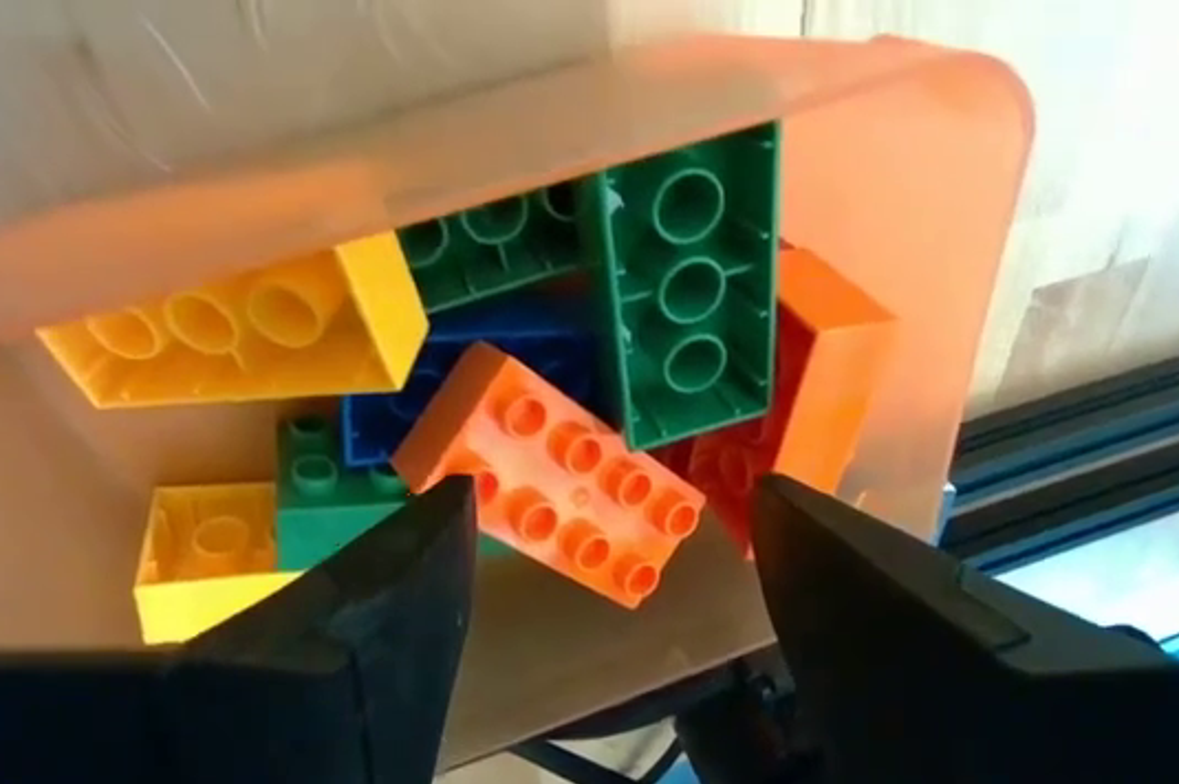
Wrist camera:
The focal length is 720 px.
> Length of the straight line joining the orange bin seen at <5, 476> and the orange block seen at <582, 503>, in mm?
~129mm.
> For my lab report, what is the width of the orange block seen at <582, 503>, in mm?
~31mm.
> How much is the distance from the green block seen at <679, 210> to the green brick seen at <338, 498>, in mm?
~90mm.
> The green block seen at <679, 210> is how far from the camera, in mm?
~126mm.
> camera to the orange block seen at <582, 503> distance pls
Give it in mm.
~149mm.
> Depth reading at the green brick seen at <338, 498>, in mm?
~151mm.
